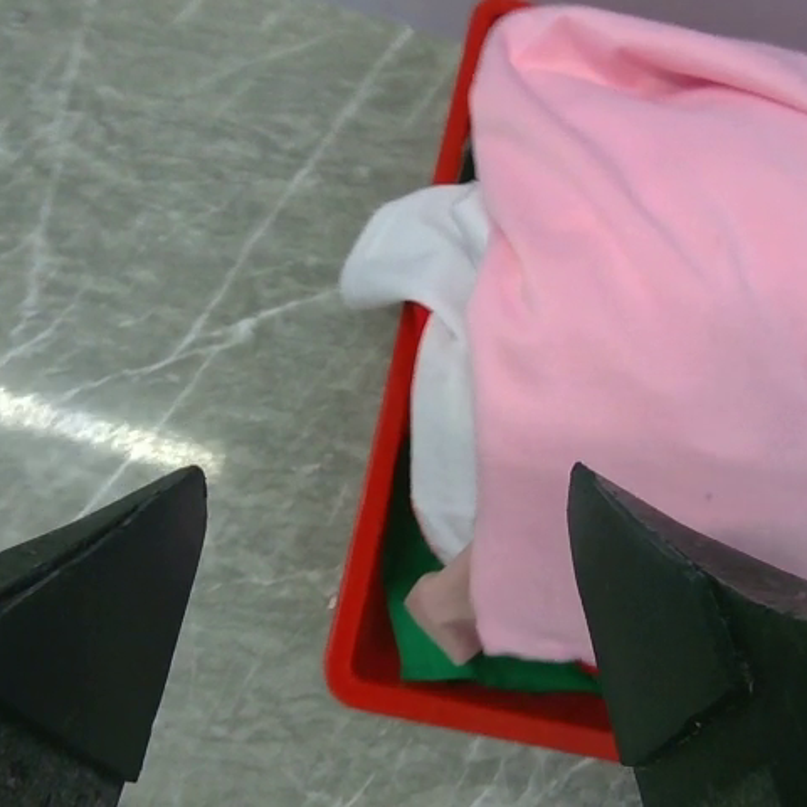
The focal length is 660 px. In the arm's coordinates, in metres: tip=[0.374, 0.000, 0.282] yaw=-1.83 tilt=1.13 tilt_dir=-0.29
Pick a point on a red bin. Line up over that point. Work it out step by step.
Red bin: pixel (369, 572)
Going straight down, the gripper lands at: (370, 531)
Offset right in the picture ~ -0.001 m
Offset up in the picture ~ -0.020 m
Picture right, in the arm's axes = (cos(yaw), sin(yaw)) = (cos(-1.83), sin(-1.83)) = (-0.256, -0.967)
Picture up, in the arm's axes = (-sin(yaw), cos(yaw)) = (0.967, -0.256)
Move = offset right * picture right + offset up * picture up = -0.001 * (-0.256, -0.967) + (-0.020) * (0.967, -0.256) = (-0.019, 0.006) m
Goal = tip + move = (0.374, 0.000) + (-0.019, 0.006) = (0.355, 0.006) m
Distance to move = sqrt((-0.019)**2 + 0.006**2) = 0.01992 m
Lined up to begin with (within 0.02 m)? 0.01992 < 0.02, so yes
